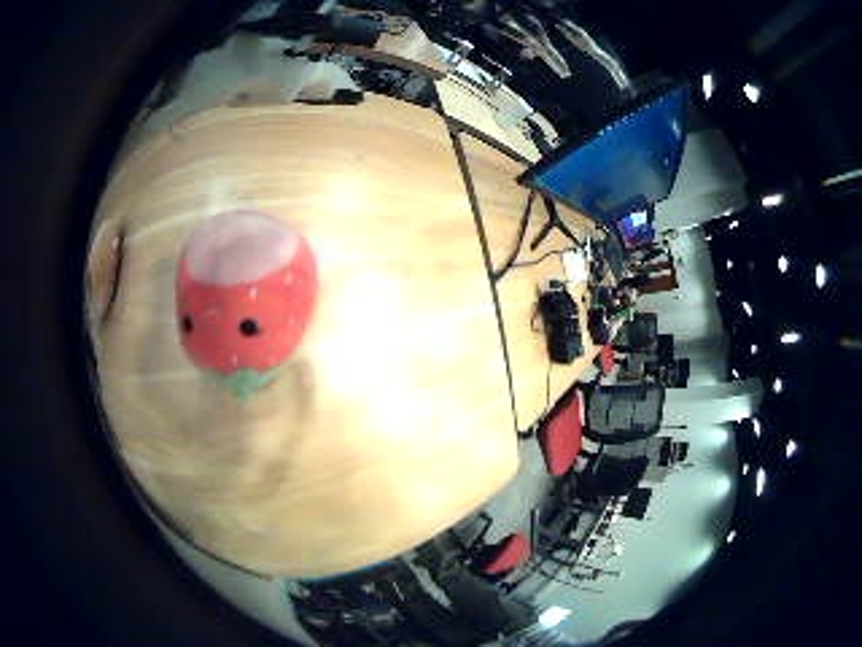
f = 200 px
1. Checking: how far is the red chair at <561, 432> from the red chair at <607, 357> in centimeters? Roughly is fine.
117
